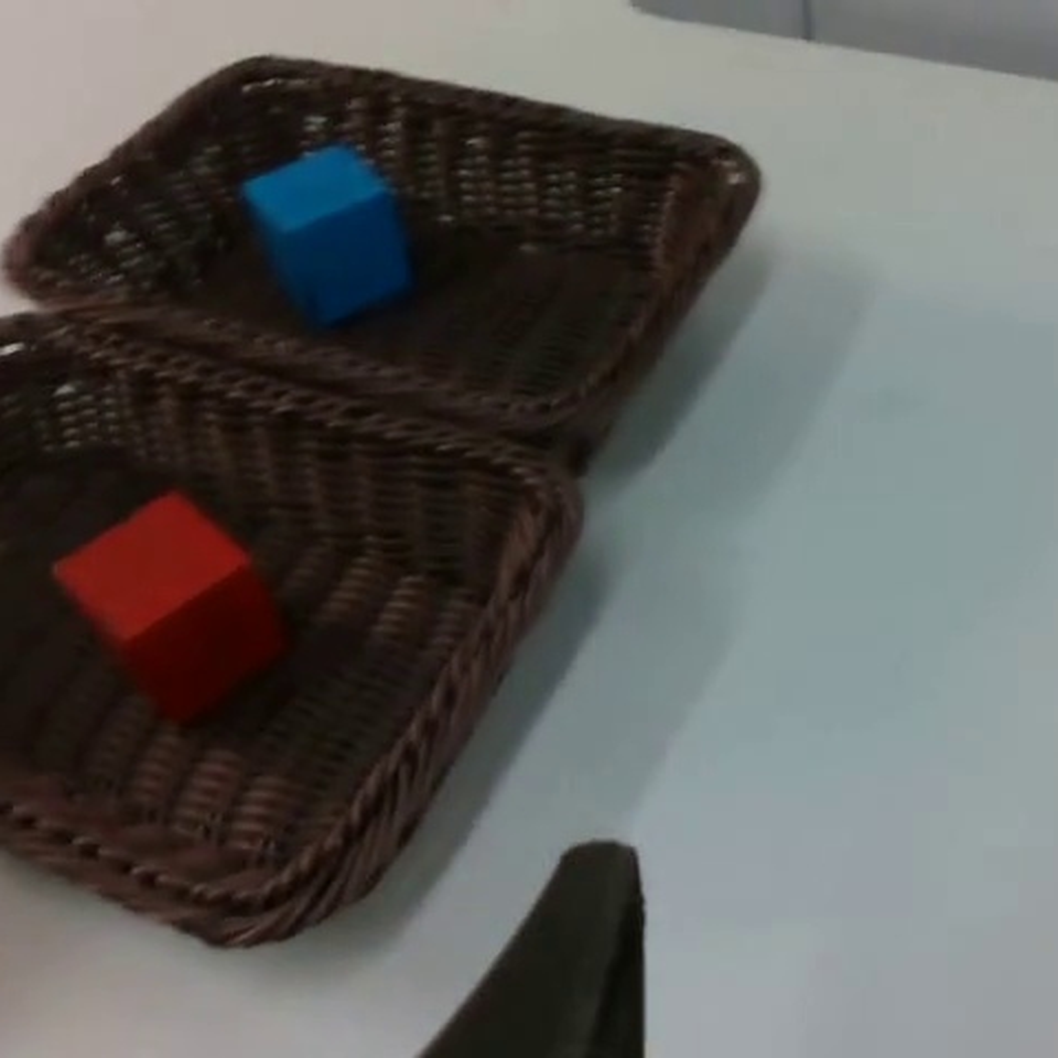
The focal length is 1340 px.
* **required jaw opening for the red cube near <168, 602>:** 5.1 cm
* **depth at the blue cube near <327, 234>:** 57.3 cm
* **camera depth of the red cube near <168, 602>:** 44.1 cm
